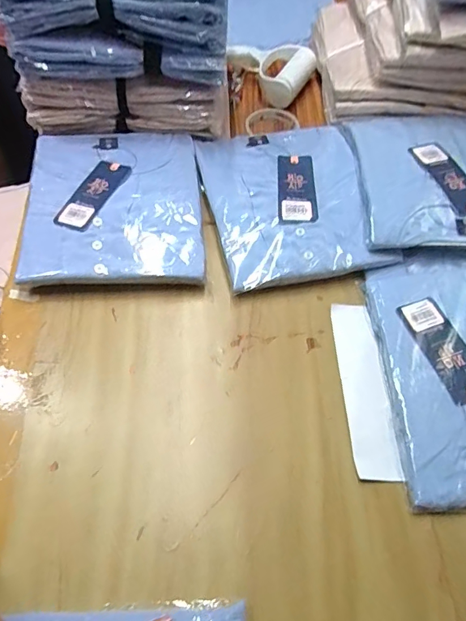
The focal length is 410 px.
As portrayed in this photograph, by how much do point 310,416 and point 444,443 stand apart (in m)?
0.124

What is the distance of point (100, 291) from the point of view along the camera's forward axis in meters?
0.475

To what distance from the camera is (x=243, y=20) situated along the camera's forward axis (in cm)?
93.7

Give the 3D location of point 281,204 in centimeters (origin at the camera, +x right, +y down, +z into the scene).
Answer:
(5.5, -11.8, 53.2)

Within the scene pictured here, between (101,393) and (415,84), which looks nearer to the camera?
(101,393)

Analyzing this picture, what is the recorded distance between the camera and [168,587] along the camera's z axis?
298 millimetres

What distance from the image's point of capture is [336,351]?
45.5cm

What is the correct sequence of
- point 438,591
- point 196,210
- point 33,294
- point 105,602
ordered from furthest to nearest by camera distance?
point 196,210 → point 33,294 → point 438,591 → point 105,602

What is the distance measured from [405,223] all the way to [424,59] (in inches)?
9.25

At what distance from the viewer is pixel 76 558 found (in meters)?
0.302

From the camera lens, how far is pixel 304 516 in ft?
1.123

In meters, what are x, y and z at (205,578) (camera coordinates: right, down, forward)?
(-0.023, 0.228, 0.305)

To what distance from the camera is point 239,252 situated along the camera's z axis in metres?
0.494

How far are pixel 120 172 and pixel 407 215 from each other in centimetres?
35.2

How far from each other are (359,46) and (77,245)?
54.7 centimetres

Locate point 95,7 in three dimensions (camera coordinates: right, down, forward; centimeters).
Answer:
(-15.6, -32.4, 52.1)

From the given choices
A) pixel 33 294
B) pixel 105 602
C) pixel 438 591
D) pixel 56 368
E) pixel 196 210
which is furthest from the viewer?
pixel 196 210

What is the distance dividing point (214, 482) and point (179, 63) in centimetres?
49.1

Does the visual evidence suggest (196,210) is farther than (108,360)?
Yes

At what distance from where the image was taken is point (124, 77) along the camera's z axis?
0.567 meters

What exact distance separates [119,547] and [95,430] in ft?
0.369

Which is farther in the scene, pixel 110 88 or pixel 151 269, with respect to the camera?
pixel 110 88

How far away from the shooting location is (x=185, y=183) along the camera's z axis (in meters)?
0.549
